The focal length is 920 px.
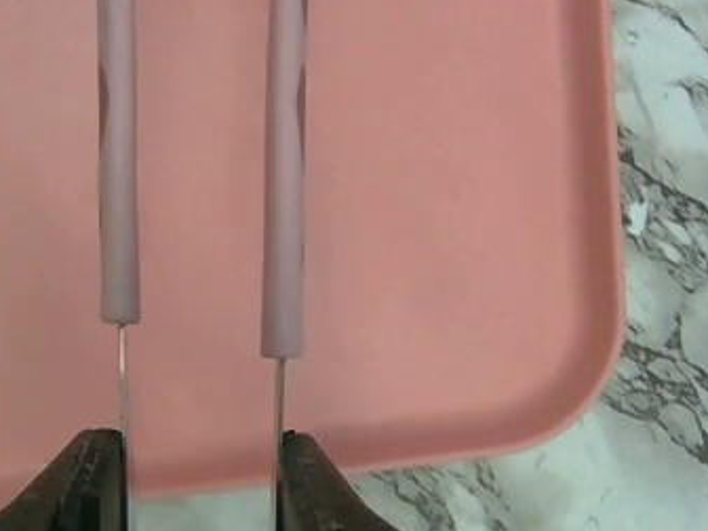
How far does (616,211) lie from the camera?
0.24 meters

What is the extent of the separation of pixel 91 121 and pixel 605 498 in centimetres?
17.0

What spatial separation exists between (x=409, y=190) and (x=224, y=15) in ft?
0.21

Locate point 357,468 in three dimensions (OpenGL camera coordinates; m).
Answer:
(0.000, -0.052, -0.235)

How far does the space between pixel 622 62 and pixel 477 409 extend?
0.10m

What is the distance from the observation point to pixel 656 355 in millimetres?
259

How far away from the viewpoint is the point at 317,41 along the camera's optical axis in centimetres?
23.2

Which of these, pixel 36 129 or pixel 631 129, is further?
pixel 631 129

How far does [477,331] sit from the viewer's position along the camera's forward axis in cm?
24.5

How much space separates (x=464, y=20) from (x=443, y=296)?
0.228ft

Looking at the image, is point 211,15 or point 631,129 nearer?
point 211,15

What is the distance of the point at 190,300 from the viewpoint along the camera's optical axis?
0.23 m

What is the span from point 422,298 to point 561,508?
72 millimetres

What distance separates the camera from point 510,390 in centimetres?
24.7

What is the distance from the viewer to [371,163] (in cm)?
23.6

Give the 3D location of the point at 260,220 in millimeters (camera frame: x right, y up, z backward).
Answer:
(-24, 11, -231)

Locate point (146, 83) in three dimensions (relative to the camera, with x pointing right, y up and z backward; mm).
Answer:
(-51, 45, -223)

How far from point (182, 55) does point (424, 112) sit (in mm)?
62

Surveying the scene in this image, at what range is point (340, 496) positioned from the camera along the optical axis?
0.361 ft

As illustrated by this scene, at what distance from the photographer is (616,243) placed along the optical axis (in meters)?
0.24
